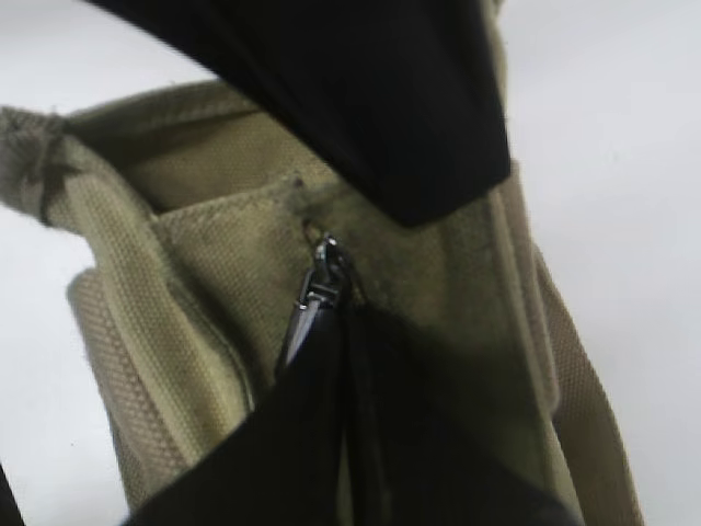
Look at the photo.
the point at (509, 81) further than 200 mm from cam Yes
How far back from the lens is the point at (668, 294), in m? That's 0.321 m.
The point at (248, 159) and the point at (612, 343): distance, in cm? The distance is about 27.7 cm.
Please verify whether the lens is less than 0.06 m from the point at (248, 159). No
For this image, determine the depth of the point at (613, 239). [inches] Estimated at 12.7 in.
